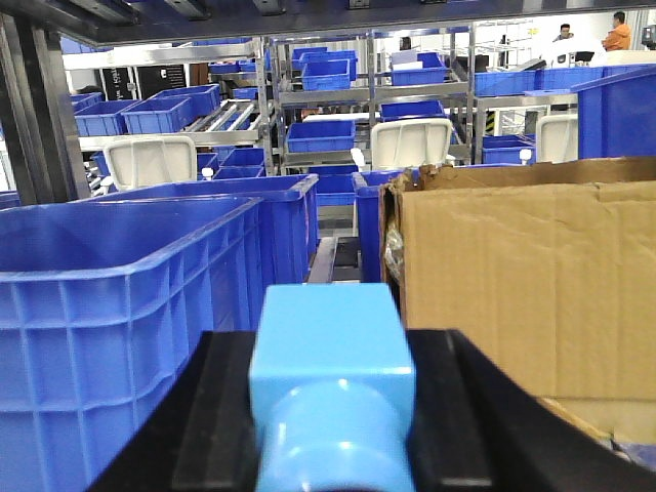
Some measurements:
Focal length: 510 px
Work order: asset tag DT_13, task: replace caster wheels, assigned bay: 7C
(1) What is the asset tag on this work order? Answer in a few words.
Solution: DT_13
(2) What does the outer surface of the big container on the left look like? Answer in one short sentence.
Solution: It is blue plastic with raised vertical and horizontal ribs.
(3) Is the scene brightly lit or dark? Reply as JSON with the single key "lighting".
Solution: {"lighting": "bright"}
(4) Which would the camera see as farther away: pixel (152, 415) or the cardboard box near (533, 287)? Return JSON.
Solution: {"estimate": "cardboard box near (533, 287)"}
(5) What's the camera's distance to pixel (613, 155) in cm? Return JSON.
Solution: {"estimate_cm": 93.7}
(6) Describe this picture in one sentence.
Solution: A light blue object is at the bottom centre between dark gripper parts, with a large blue bin on the left, a cardboard box on the right, and metal racks of blue bins behind.
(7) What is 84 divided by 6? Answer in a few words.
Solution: 14
